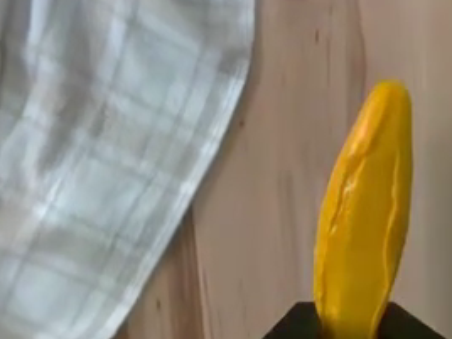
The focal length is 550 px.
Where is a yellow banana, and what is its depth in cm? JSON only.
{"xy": [361, 231], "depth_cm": 9.3}
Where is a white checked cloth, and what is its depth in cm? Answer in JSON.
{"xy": [5, 63], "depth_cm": 27.7}
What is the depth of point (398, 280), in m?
0.325
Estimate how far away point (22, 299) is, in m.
0.311
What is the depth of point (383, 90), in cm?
8.9
